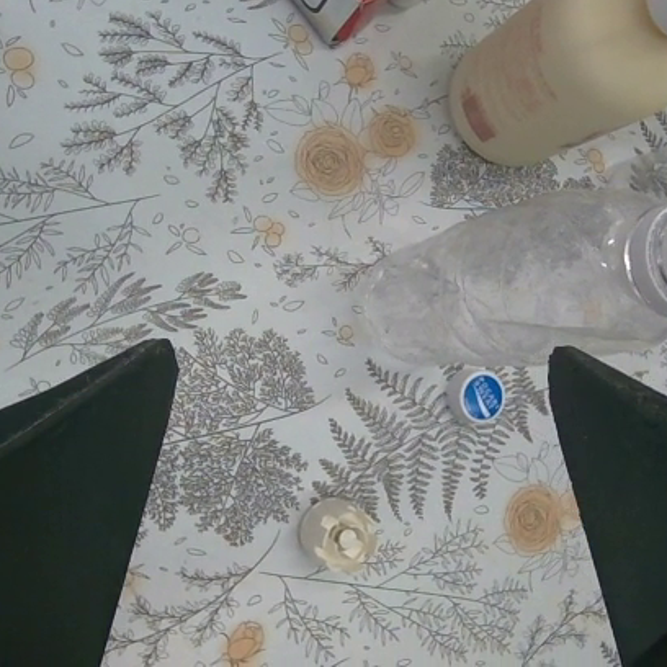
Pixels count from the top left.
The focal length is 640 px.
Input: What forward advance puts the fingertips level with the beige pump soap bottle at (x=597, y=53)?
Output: 16.6 centimetres.
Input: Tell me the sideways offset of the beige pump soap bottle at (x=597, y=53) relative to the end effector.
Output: Right: 9.9 centimetres.
